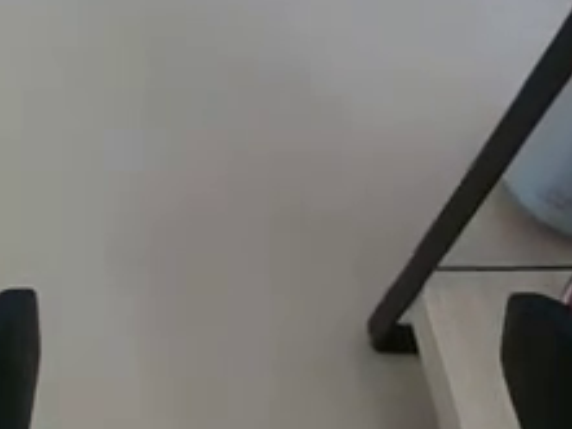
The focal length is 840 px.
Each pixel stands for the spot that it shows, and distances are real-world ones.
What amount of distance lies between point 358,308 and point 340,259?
0.022 metres

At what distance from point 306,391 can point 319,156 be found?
107 mm

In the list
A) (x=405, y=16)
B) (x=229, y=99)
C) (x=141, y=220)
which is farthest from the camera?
(x=405, y=16)

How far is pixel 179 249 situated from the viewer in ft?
1.025

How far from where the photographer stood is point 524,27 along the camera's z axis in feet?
1.459

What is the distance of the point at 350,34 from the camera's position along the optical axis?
1.336 feet

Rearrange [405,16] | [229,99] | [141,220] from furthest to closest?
[405,16]
[229,99]
[141,220]

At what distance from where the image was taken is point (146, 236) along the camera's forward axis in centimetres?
31.1

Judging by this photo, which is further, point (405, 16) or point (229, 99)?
point (405, 16)

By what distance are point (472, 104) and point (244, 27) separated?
0.112m

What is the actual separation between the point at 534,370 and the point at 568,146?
0.239 m

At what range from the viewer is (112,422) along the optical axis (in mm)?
268

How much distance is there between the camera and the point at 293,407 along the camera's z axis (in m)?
0.289

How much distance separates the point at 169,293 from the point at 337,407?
71 mm

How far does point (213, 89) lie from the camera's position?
14.33 inches

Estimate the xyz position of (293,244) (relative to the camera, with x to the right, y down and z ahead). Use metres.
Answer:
(0.002, 0.011, 0.328)

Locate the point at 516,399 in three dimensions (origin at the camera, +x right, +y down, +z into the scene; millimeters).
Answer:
(28, 23, 108)

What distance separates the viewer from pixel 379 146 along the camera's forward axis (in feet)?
1.217

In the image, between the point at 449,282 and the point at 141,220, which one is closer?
the point at 449,282

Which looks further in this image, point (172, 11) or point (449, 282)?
point (172, 11)

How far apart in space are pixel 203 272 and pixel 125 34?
125mm

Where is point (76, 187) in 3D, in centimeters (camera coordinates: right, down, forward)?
(-8.1, -1.0, 31.6)

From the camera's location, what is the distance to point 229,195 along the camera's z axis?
333 millimetres
